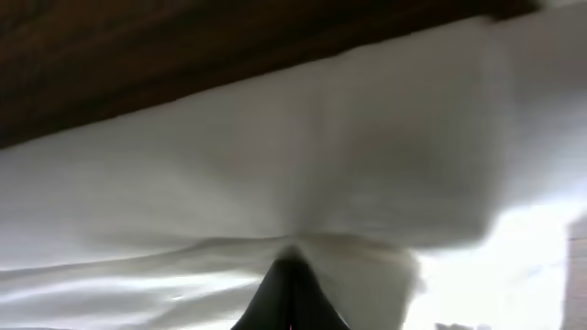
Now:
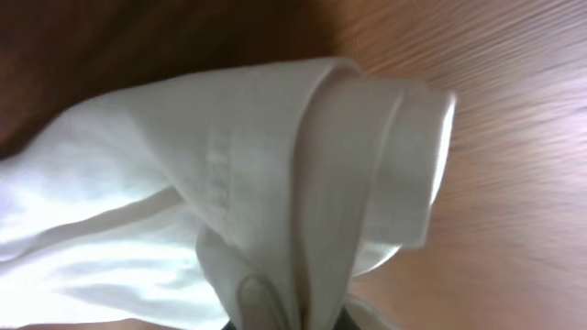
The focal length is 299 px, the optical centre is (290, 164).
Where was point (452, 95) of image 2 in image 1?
out of view
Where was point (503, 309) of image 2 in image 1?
out of view
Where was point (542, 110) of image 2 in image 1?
out of view
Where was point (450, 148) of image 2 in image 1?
out of view
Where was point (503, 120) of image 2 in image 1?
out of view
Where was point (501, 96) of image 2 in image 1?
out of view
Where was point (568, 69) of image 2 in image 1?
out of view
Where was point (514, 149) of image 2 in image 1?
out of view
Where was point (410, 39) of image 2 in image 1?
out of view
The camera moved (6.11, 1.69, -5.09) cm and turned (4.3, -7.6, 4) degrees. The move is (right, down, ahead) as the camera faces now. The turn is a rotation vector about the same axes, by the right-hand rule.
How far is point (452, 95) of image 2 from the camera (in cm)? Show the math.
In image 1: out of view, so can't triangulate
Depth by eye ≈ 8.3 cm
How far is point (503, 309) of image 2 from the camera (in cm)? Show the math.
In image 1: out of view, so can't triangulate
Depth by eye ≈ 13.1 cm
